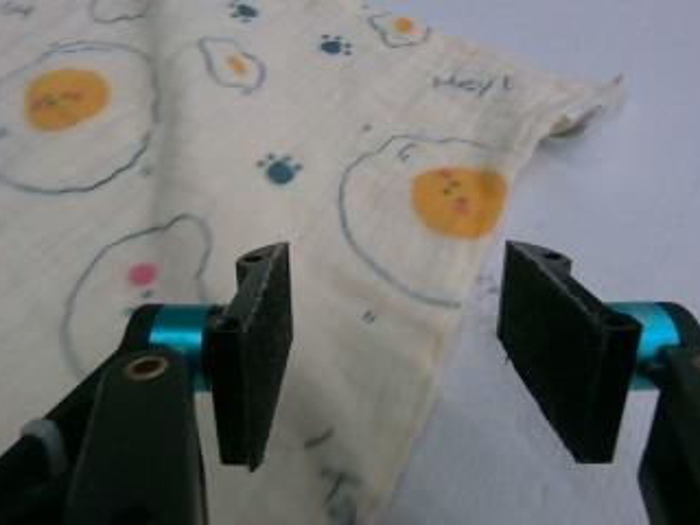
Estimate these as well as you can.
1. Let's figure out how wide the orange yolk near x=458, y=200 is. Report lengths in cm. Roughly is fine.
3 cm
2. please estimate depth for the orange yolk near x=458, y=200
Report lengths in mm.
173 mm
